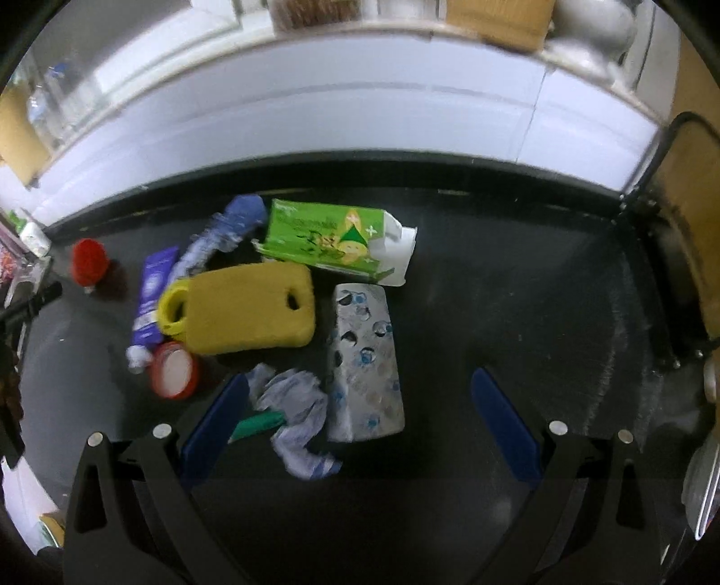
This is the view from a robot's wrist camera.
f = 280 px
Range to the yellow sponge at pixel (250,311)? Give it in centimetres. 19 centimeters.
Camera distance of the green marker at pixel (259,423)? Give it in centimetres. 17 centimeters.
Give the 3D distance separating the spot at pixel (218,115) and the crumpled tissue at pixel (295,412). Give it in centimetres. 29 centimeters.
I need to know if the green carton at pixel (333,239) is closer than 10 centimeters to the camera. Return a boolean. False
